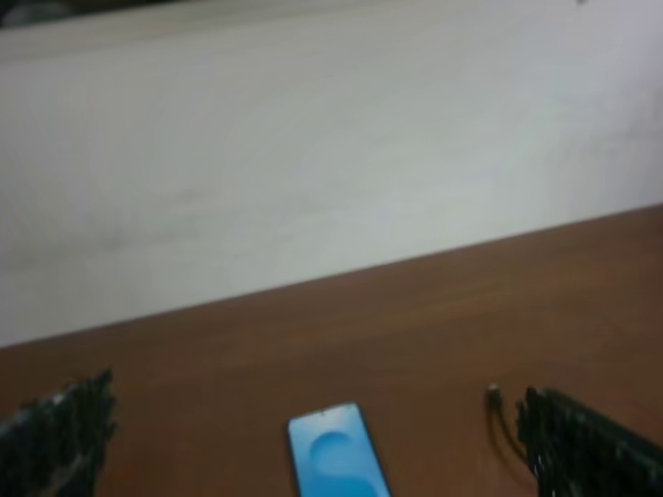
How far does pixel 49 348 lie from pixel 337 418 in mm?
437

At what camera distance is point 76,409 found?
8.1cm

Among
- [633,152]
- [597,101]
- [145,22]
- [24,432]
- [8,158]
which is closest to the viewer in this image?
[24,432]

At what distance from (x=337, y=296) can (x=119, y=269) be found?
1.001 feet

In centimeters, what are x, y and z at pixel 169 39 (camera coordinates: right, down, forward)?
(-18.1, -23.3, 49.3)

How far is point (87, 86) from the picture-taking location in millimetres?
500

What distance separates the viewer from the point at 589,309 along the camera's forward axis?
0.553 meters

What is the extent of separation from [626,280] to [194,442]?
1.871 feet

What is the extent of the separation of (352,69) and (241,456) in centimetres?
45.2

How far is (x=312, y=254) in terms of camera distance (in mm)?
663

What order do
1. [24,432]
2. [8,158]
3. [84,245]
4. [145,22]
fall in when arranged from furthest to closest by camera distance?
[84,245] > [8,158] > [145,22] > [24,432]

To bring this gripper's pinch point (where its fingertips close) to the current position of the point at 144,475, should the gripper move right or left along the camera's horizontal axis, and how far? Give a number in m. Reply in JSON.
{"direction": "left", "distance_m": 0.180}

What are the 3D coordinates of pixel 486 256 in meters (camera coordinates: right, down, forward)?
(0.235, 0.012, 0.682)

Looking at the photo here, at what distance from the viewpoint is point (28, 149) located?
51.9 centimetres

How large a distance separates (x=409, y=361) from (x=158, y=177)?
38.2cm

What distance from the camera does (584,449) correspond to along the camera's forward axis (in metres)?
0.078

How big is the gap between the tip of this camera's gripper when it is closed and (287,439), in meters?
0.386

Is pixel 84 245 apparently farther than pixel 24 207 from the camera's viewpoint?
Yes

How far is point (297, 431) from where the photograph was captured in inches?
17.46

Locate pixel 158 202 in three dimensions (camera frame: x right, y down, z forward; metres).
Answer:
(-0.226, -0.060, 0.579)

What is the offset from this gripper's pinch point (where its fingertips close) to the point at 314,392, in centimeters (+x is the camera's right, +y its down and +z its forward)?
(-1.7, 12.6, 39.9)

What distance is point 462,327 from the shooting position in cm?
55.4

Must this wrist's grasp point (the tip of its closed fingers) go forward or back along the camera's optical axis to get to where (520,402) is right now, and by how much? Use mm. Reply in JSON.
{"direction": "forward", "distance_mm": 353}

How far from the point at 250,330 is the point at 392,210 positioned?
263 mm

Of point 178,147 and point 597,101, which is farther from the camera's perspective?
point 597,101

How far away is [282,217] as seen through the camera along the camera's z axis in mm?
625

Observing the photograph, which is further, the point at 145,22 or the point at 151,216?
the point at 151,216
